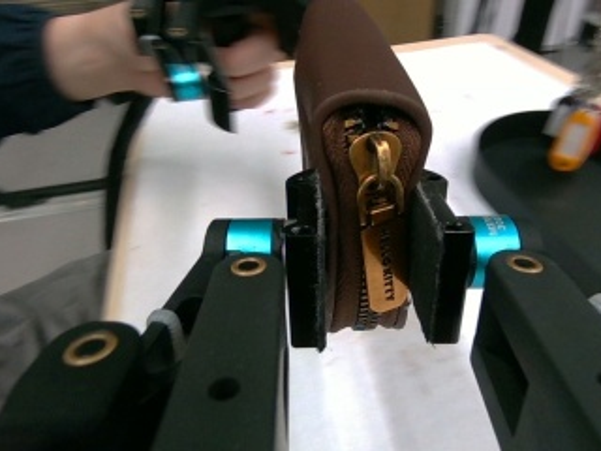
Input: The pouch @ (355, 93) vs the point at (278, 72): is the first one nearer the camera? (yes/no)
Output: Yes.
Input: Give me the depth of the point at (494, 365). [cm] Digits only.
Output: 7.2
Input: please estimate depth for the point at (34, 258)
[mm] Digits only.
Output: 1300
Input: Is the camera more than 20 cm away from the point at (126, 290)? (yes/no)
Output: Yes.
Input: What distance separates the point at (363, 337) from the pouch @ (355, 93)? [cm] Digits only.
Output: 18.3
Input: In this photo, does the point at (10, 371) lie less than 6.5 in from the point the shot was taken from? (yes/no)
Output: No.
